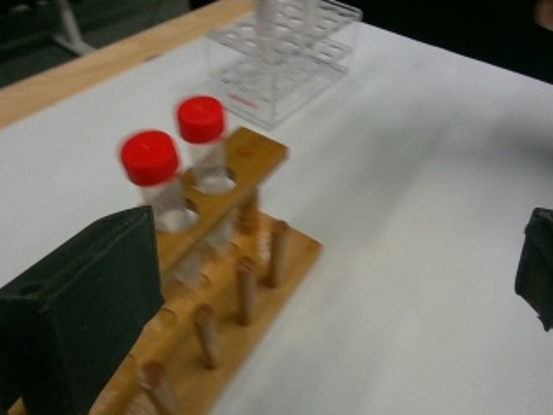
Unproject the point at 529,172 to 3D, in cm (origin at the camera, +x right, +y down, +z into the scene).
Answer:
(24.2, -3.4, 34.1)

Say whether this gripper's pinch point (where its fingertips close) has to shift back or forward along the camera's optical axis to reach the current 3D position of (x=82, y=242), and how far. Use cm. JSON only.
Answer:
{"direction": "back", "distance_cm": 4.3}

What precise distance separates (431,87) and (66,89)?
422 mm

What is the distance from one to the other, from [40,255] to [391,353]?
0.789ft

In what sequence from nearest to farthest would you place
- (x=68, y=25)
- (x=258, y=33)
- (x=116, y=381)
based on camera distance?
(x=116, y=381) → (x=258, y=33) → (x=68, y=25)

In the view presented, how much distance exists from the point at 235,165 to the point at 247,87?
18.6 cm

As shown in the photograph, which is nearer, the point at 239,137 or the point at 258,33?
the point at 239,137

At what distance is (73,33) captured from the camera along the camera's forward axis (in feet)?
5.28

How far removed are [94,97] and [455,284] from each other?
37.6 cm

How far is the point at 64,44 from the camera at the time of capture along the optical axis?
1.67 metres

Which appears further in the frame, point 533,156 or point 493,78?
point 493,78

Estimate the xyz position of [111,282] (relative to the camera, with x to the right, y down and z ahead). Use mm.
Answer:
(-30, 14, 71)

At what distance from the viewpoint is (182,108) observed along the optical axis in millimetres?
160

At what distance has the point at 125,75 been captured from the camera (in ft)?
1.39

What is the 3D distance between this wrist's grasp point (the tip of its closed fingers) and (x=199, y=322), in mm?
81

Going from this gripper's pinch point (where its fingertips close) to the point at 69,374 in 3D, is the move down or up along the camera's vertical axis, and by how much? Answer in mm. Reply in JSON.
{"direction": "down", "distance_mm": 19}

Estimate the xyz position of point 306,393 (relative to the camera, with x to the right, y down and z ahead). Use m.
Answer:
(0.017, 0.105, 0.209)

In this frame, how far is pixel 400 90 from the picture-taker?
1.411ft

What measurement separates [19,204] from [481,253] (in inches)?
13.85

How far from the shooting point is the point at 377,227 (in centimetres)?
29.2

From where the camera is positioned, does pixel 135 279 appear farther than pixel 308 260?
No

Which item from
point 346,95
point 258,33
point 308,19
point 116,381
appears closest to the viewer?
point 116,381

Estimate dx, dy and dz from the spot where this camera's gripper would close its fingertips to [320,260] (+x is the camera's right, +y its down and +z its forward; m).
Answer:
(0.015, 0.030, 0.157)

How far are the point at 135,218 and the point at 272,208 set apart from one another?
0.23m

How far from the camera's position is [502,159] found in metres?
0.35

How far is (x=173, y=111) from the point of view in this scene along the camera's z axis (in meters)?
0.38

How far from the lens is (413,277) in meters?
0.26
